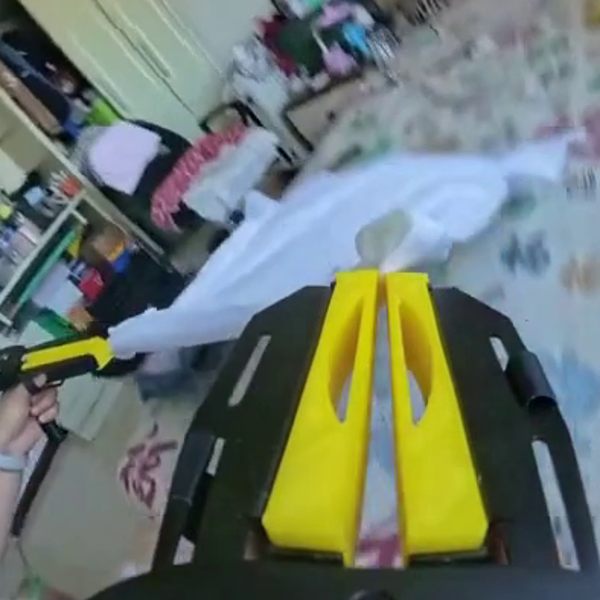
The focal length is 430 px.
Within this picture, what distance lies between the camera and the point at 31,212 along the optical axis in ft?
7.078

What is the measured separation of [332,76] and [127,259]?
1434 millimetres

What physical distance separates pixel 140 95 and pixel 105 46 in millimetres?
368

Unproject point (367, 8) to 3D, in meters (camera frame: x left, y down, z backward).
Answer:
(-0.254, -1.294, -1.621)

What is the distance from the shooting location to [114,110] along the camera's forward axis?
221.5 centimetres

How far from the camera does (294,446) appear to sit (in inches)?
2.91

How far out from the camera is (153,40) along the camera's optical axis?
2.318 m

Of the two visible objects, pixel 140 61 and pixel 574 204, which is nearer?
pixel 574 204

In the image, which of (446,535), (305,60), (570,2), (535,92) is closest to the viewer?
(446,535)

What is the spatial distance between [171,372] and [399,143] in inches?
28.72

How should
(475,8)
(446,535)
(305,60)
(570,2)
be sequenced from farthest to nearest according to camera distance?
(305,60), (475,8), (570,2), (446,535)

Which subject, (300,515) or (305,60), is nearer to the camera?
(300,515)

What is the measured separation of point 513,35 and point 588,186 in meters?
0.832

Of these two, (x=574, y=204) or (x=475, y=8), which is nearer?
(x=574, y=204)

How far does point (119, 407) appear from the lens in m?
2.238

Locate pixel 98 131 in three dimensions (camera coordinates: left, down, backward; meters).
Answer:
(1.127, -0.888, -2.126)

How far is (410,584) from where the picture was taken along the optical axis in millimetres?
47

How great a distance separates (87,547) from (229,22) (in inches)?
112.52

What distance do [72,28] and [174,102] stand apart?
77.4 centimetres

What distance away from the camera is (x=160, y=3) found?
2321 mm

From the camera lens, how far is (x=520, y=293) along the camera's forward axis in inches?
18.73

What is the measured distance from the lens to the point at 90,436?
86.45 inches

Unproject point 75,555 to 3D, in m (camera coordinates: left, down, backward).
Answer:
(1.082, 1.155, -1.665)
